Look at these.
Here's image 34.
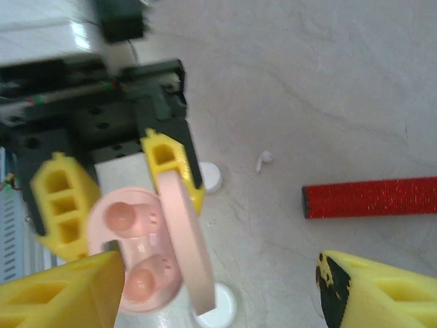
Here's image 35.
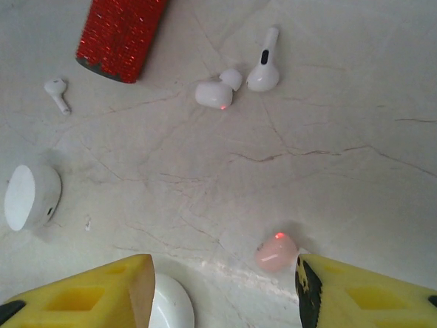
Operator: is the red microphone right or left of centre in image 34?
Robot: right
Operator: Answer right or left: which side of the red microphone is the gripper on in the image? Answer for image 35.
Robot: right
